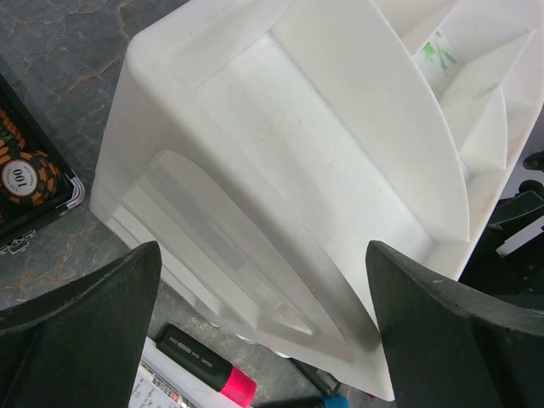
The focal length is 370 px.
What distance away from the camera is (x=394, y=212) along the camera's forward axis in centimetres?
20.6

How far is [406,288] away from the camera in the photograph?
0.108 m

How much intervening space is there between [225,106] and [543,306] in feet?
0.710

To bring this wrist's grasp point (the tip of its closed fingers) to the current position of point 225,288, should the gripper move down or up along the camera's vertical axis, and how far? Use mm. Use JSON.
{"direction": "down", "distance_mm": 29}

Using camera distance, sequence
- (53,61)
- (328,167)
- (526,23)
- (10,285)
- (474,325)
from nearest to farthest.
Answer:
(474,325)
(328,167)
(526,23)
(10,285)
(53,61)

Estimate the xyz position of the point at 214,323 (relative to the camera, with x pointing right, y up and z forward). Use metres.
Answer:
(-0.053, -0.110, 0.338)

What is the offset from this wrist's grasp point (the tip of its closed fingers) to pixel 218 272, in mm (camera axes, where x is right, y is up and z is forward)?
(-26, -18, 52)

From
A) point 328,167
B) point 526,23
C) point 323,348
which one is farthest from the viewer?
point 526,23

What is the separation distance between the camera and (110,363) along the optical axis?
3.94 inches

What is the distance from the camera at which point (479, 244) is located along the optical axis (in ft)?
0.949

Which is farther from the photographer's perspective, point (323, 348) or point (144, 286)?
point (323, 348)

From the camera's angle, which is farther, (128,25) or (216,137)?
(128,25)

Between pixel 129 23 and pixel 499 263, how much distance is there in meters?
0.394

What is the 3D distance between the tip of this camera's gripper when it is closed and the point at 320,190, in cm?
5.2

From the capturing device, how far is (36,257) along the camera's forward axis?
0.965 ft

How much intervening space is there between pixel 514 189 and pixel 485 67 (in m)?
0.358

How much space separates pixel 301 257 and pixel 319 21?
0.366ft

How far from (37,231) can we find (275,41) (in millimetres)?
248

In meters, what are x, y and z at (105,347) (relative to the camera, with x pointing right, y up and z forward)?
(-0.045, -0.039, 0.098)

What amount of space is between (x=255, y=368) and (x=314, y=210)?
250mm

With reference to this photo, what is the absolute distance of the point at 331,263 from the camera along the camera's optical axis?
0.112 m

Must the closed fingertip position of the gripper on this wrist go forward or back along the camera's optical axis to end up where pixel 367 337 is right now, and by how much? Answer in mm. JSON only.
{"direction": "back", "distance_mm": 24}

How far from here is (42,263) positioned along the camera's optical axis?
296mm

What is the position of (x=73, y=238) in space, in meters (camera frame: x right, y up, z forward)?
(-0.169, -0.029, 0.308)

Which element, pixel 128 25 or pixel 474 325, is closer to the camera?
pixel 474 325

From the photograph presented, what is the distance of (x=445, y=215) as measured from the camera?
0.652ft

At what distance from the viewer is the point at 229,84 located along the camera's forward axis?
17.1 cm
